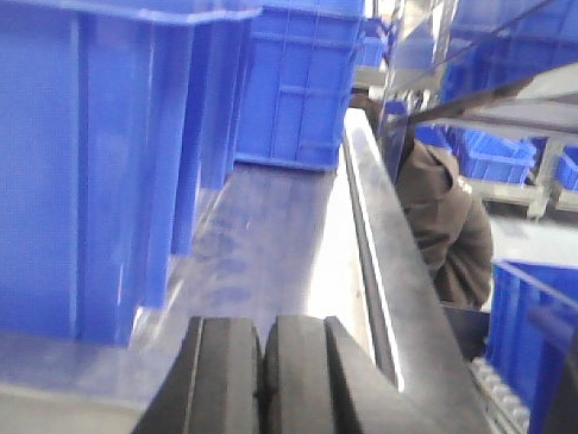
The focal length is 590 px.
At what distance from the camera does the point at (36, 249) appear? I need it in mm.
259 millimeters.

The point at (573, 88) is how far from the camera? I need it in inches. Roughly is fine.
14 inches.

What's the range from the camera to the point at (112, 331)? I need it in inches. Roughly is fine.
11 inches.

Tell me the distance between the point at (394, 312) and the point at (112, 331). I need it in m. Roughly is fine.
0.15 meters.

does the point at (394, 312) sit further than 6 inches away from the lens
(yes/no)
Yes.

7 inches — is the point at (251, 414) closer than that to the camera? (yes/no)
Yes.

